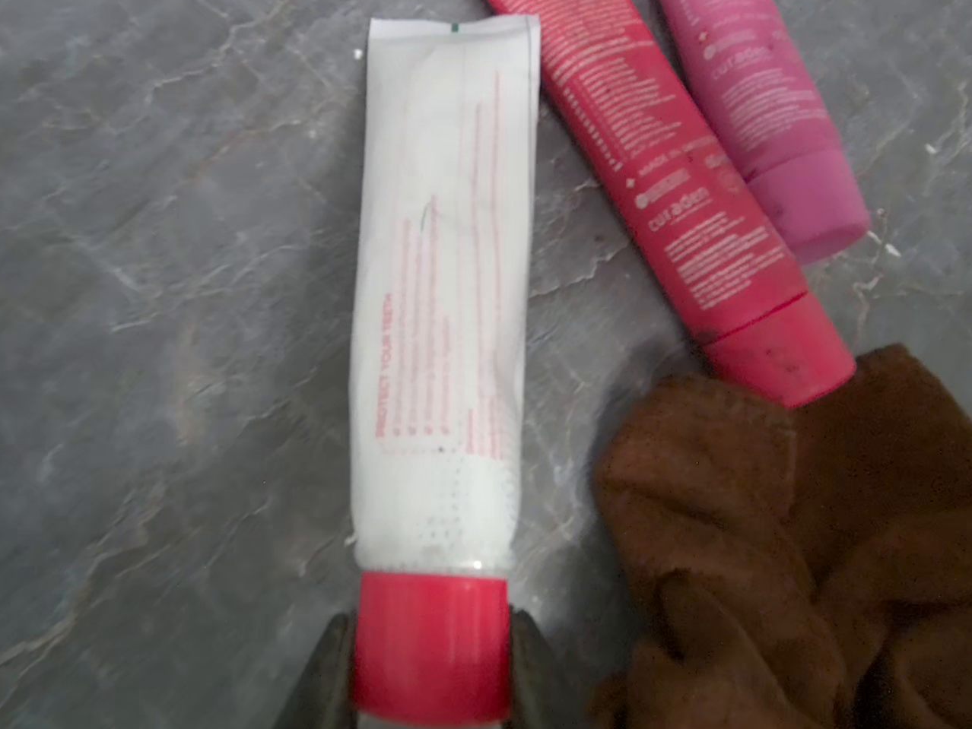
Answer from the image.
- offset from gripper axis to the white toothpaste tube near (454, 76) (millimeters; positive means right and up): +7, +86
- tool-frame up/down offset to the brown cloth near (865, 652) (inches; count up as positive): -1.3
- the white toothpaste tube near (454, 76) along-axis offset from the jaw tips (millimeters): 79
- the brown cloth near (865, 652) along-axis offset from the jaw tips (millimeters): 19
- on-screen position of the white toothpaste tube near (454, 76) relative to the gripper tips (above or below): above
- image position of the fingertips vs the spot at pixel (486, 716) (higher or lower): higher
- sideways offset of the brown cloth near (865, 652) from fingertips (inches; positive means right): +4.3
